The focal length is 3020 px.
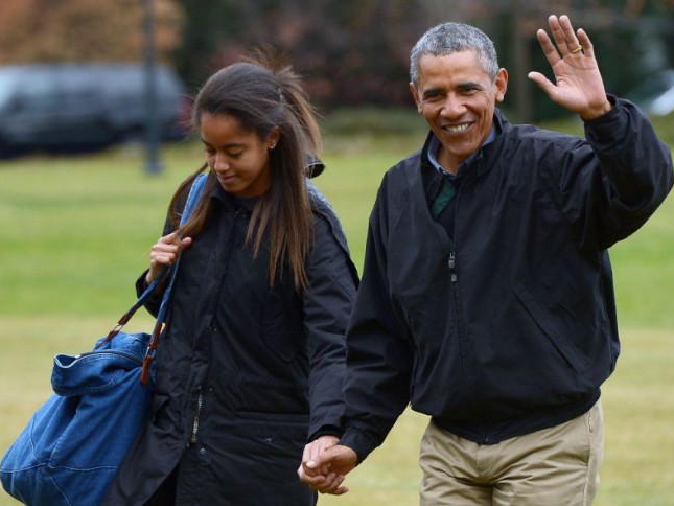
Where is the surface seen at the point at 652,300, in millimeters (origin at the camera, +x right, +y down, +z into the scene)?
(3473, 523, 33205)

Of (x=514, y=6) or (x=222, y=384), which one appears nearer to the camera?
(x=222, y=384)

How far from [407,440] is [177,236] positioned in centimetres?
1024

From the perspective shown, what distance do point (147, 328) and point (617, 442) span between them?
35.1 ft

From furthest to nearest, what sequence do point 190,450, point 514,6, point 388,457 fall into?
point 514,6
point 388,457
point 190,450

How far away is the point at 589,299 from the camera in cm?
820

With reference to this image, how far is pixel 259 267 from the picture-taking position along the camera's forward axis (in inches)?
374

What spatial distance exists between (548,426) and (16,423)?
1266 cm

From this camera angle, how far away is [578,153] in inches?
318

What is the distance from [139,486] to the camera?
30.6 ft

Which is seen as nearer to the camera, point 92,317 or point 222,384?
point 222,384

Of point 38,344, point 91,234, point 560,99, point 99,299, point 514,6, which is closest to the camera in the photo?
point 560,99

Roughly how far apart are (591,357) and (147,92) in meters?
60.8

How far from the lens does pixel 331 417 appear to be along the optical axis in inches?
347

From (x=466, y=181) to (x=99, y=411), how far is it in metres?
1.69

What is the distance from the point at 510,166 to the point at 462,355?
54 centimetres

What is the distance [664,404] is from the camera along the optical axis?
2176 cm

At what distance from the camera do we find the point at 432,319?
833cm

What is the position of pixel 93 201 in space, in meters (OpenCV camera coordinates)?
(-4.55, -0.97, 56.46)

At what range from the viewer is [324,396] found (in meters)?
8.98

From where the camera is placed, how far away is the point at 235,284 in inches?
372

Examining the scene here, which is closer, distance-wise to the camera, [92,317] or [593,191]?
[593,191]

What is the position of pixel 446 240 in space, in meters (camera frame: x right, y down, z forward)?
(0.30, -0.03, 8.28)
